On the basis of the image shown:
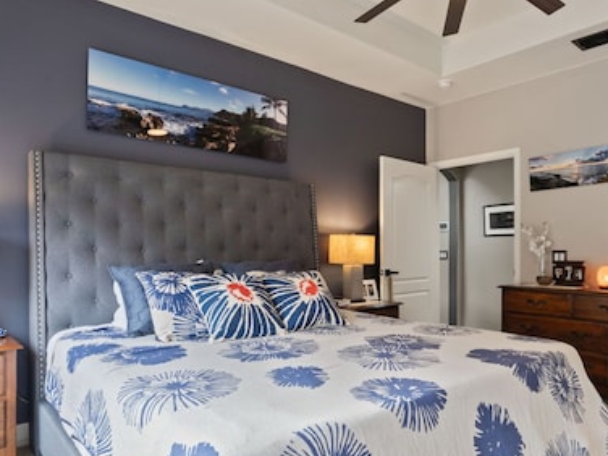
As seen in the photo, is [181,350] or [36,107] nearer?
[181,350]

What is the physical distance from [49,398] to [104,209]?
1104 mm

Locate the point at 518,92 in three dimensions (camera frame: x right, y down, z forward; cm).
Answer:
(199, -124, 447)

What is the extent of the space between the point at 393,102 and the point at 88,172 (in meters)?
3.14

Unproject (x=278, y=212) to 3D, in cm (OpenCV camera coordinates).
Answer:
(-19, -11, 375)

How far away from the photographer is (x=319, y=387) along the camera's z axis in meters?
1.49

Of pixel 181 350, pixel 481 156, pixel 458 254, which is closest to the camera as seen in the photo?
pixel 181 350

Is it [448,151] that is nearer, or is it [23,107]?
[23,107]

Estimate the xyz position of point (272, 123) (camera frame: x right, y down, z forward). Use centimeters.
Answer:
(-25, -84, 394)

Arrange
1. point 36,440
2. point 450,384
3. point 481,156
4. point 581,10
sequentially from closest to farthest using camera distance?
point 450,384 → point 36,440 → point 581,10 → point 481,156

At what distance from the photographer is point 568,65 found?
4054mm

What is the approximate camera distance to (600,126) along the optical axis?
154 inches

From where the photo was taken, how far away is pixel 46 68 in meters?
2.95

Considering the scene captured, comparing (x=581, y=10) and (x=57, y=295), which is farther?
(x=581, y=10)

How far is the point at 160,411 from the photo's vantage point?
131cm

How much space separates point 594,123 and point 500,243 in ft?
6.57

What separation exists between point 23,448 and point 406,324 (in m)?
2.29

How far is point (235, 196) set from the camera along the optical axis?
3.50 m

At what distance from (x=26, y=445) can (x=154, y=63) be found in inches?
98.7

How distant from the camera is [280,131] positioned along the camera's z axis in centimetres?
399

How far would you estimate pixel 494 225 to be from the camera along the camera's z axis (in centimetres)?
571

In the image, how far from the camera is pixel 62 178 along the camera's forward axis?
2.82m

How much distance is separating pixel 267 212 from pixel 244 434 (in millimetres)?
2628
